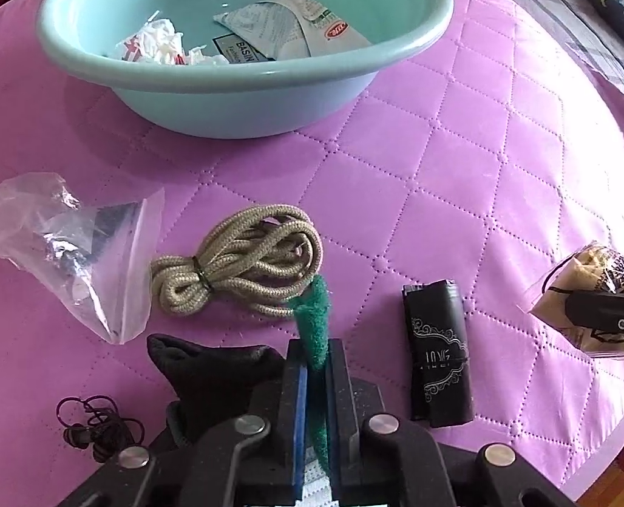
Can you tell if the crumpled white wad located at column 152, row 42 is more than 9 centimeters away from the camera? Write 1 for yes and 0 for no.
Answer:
1
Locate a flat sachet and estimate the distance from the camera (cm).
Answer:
column 282, row 30, 23.6 centimeters
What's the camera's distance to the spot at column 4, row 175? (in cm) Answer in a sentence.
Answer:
The camera is 20.2 centimeters from the spot at column 4, row 175.
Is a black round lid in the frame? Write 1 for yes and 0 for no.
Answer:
0
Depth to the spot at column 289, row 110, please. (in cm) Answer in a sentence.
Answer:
That's 19.6 centimeters.
